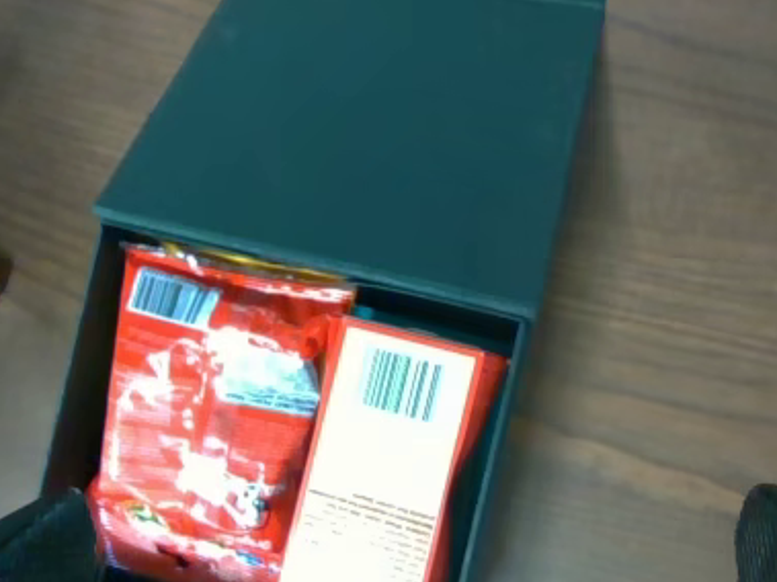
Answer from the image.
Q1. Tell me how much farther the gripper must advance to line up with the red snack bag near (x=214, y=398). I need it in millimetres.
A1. 182 millimetres or so.

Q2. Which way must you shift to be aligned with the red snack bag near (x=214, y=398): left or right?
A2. Pretty sure it's left.

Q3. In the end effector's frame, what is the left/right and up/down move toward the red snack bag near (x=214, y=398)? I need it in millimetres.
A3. Shift 88 millimetres to the left and 96 millimetres down.

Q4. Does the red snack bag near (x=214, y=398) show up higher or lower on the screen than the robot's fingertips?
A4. The red snack bag near (x=214, y=398) is higher in the camera image.

